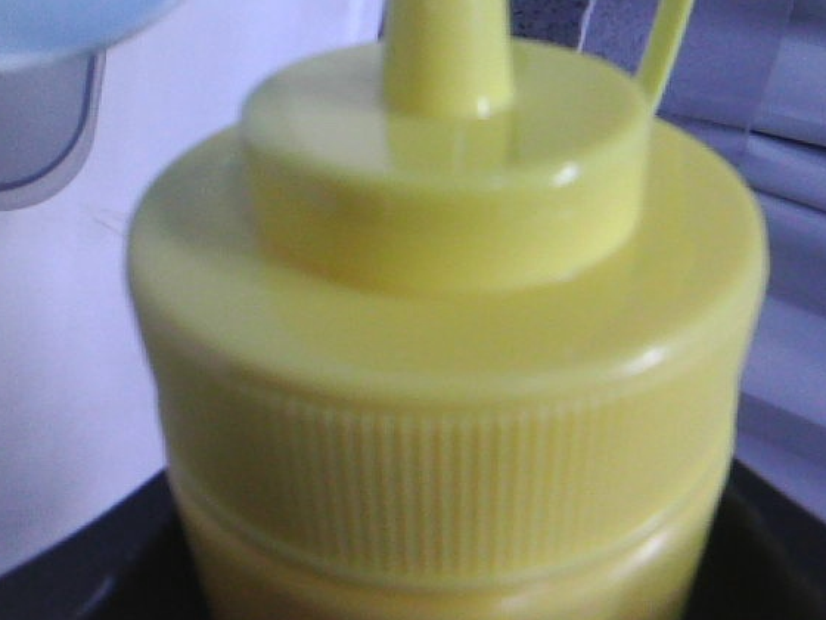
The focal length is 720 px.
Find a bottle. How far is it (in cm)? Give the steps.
Location: (449, 293)
Edge pixels: (130, 281), (763, 281)
Size in pixels = 763 − 130 = 633 px
Actual size ≈ 5.6 cm
Depth = focal length × actual size / size in pixels = 720 × 5.6 / 633 = 6.4 cm
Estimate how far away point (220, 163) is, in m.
0.077
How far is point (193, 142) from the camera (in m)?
0.255
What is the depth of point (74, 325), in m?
0.237
